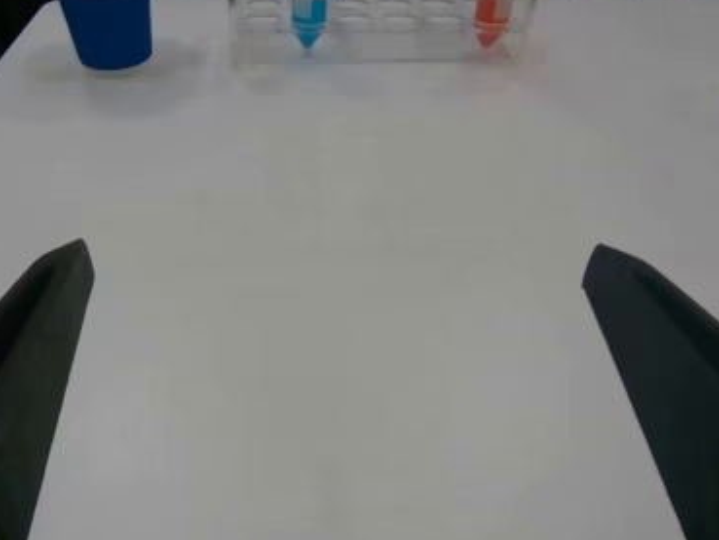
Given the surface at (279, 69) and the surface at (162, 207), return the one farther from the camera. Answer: the surface at (279, 69)
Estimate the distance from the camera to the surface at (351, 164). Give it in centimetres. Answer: about 41.0 cm
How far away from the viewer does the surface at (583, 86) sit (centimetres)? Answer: about 51.2 cm
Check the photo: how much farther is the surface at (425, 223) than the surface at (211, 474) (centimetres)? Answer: about 13.0 cm
